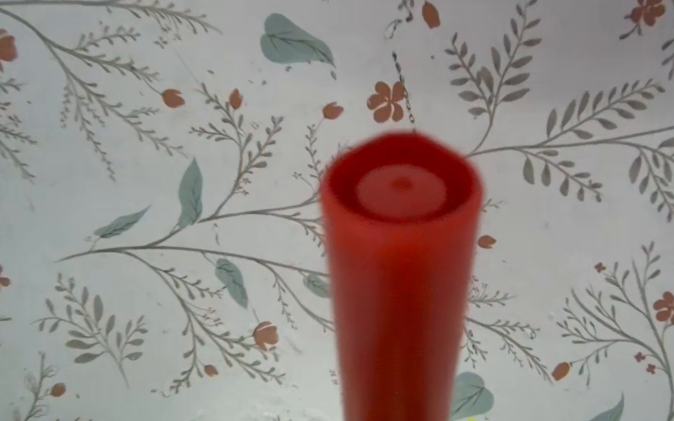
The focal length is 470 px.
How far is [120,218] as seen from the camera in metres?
0.221

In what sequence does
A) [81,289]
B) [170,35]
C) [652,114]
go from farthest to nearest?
[81,289] > [170,35] > [652,114]

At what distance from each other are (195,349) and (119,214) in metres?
0.066

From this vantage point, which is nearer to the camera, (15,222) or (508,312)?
(508,312)

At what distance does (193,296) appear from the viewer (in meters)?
0.218

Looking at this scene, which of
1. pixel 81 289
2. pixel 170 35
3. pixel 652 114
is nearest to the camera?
pixel 652 114

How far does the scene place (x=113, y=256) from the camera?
0.733 feet

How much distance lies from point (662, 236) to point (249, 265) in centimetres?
17.5

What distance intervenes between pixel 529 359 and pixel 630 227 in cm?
6.7

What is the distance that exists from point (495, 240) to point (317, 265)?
0.252ft

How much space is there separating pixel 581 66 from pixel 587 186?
0.045m

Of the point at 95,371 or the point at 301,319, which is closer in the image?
the point at 301,319

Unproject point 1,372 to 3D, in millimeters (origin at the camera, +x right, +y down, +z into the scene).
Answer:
(-156, 72, 241)

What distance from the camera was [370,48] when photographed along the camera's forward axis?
191 mm

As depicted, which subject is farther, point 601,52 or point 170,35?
point 170,35

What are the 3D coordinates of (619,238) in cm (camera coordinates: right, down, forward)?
(11.7, 1.1, 17.8)

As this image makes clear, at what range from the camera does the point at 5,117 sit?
0.227 metres

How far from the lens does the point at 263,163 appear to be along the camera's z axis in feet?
0.673

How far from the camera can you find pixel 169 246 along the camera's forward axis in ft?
0.714

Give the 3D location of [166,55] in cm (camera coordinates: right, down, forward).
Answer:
(-7.1, -6.2, 20.9)

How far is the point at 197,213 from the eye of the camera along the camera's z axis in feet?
0.700

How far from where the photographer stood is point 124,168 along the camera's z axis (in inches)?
8.58

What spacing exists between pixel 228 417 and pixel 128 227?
9.2cm
